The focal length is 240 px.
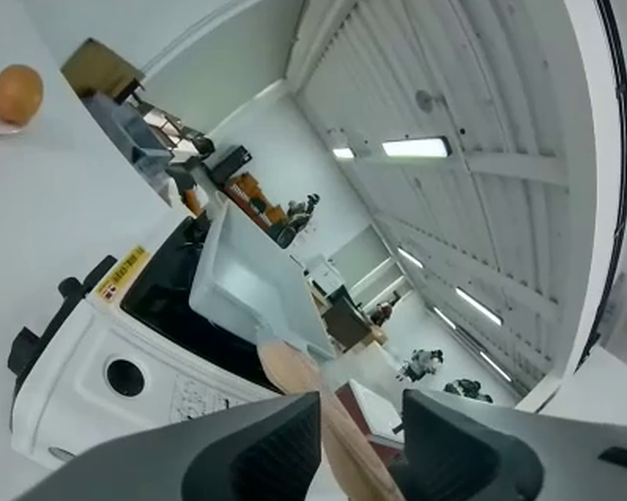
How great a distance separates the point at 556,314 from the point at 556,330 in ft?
1.305

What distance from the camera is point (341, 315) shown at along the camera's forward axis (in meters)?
4.301

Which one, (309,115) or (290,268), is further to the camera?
(309,115)

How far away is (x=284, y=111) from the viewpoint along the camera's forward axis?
522.9cm

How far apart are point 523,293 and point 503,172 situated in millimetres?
2007

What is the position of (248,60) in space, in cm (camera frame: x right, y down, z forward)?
(-90.3, -235.8, 260.0)

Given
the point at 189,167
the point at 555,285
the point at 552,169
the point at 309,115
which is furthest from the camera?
the point at 309,115

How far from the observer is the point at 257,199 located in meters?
5.573

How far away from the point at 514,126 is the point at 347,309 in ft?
12.154

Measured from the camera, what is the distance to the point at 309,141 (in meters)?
5.592

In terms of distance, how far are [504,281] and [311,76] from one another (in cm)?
488.3

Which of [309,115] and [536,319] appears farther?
[309,115]

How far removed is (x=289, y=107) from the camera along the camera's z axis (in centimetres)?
522.1

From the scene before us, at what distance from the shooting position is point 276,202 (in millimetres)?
5958

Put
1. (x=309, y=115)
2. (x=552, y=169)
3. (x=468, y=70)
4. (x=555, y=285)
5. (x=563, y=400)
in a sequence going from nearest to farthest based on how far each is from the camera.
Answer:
1. (x=552, y=169)
2. (x=468, y=70)
3. (x=555, y=285)
4. (x=563, y=400)
5. (x=309, y=115)

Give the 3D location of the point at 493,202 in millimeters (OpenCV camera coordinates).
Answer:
(1900, -561, 2069)

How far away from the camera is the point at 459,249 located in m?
3.518

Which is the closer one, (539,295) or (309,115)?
(539,295)

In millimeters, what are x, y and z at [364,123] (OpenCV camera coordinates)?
(771, -2102, 3619)

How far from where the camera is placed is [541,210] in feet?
4.937

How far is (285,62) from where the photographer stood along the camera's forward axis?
3.543 metres

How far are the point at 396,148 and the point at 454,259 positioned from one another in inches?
95.57

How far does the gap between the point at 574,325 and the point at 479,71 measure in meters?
2.537
